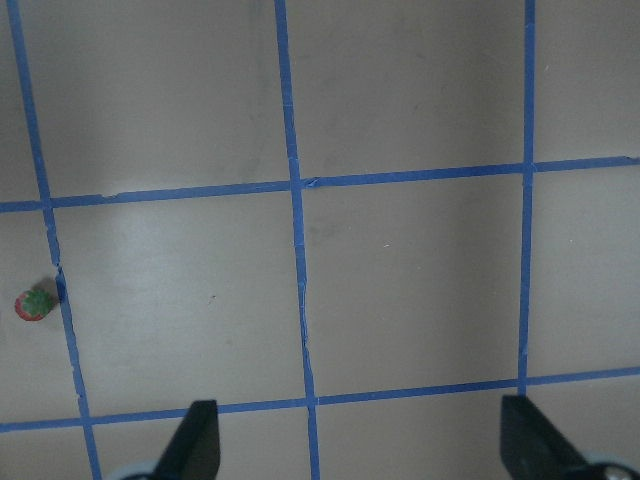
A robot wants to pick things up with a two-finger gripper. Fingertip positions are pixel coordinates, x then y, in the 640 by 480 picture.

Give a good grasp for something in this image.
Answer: [[23, 280], [56, 321]]

